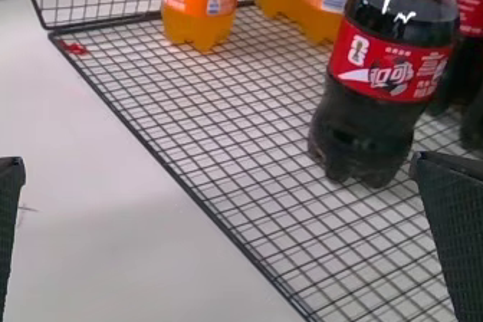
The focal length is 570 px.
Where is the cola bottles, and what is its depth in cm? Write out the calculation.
Location: (390, 63)
Endpoints: (338, 30), (448, 63)
Span in pixels = √((448 − 338)² + (63 − 30)²) = 115 px
Actual span ≈ 6.7 cm
Depth = focal length × actual span / span in pixels = 570 × 6.7 / 115 = 33.2 cm
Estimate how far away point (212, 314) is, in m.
0.26
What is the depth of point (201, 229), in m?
0.31
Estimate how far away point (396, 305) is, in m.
0.28
